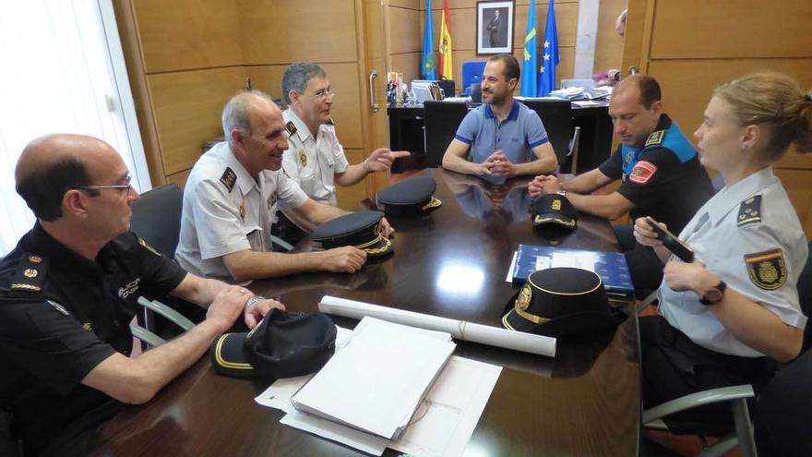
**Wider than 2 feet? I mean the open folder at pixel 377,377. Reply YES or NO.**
NO

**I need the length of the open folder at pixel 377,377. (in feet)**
1.1

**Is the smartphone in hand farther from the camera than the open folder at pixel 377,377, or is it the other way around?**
smartphone in hand

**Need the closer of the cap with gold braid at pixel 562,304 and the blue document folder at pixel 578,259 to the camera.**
cap with gold braid

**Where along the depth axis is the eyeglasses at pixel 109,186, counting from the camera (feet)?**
4.7

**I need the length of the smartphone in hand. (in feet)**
0.5

